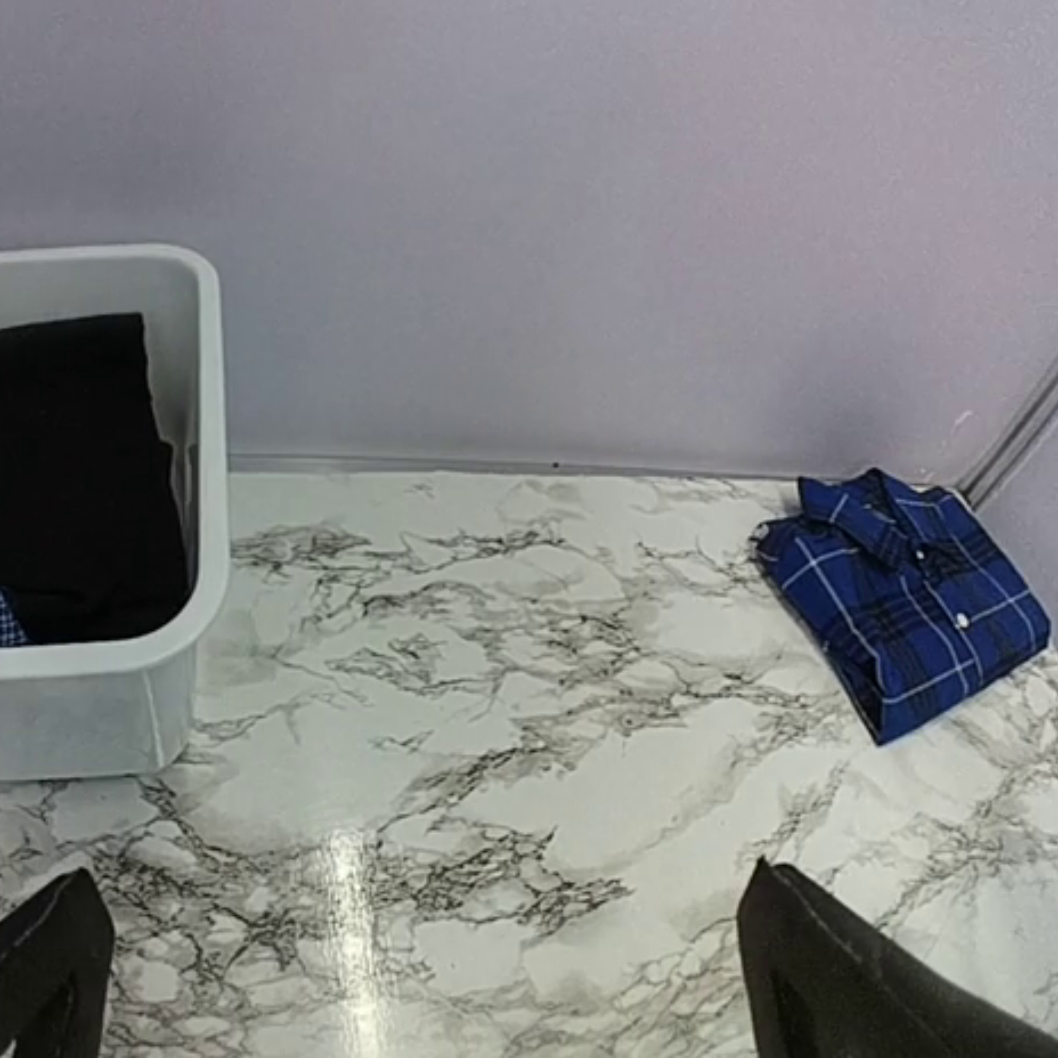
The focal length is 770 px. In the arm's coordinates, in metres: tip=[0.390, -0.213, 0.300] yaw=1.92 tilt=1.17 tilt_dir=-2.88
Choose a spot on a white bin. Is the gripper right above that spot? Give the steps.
White bin: at (55, 710)
Spot straight below the gripper: (306, 1041)
Error right in the picture ≈ -0.122 m
Error up in the picture ≈ 0.119 m
Picture right, in the arm's axes = (cos(yaw), sin(yaw)) = (cos(1.92), sin(1.92)) = (-0.342, 0.940)
Picture up, in the arm's axes = (-sin(yaw), cos(yaw)) = (-0.940, -0.342)
Move = error right × picture right + error up × picture up = -0.122 × (-0.342, 0.940) + 0.119 × (-0.940, -0.342) = (-0.070, -0.155) m
New position = tip + move = (0.390, -0.213) + (-0.070, -0.155) = (0.320, -0.368) m
Length of the move = √((-0.070)² + (-0.155)²) = 0.170 m
Lined up (within 0.02 m)? 0.170 ≥ 0.02, so no
